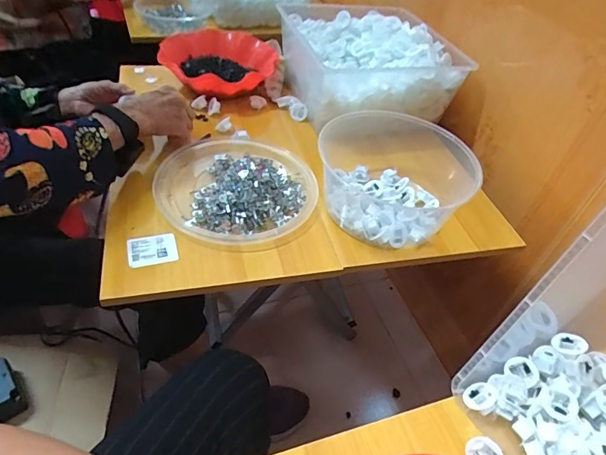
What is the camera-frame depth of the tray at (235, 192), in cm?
63.9
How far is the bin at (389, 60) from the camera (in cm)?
89.2
